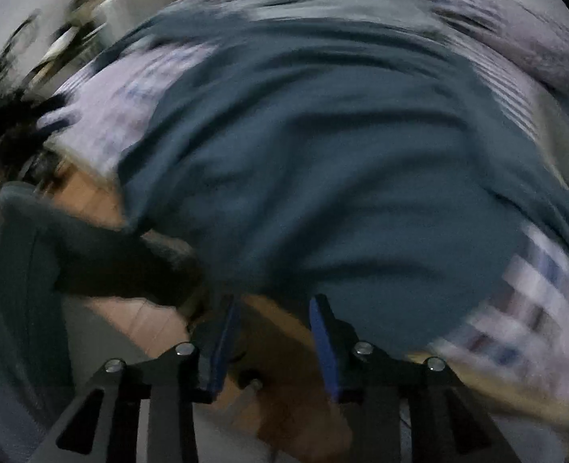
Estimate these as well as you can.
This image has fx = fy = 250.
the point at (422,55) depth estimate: 30.6 centimetres
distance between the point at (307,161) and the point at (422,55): 36.1 centimetres
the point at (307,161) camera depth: 19.9 centimetres
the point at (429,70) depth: 26.2 centimetres
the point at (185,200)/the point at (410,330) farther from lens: the point at (185,200)
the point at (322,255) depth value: 17.8 centimetres
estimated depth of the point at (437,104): 21.6 centimetres
